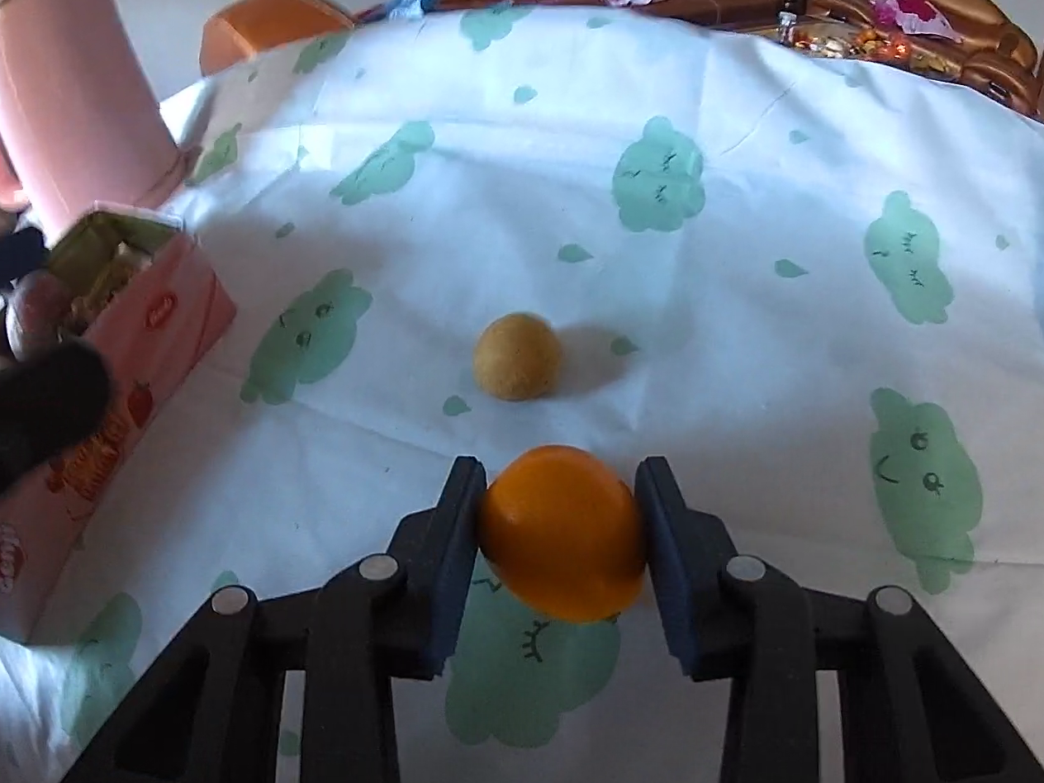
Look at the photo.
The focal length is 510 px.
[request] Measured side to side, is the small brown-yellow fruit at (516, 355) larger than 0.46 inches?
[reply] Yep.
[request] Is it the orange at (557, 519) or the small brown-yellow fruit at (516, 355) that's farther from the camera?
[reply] The small brown-yellow fruit.
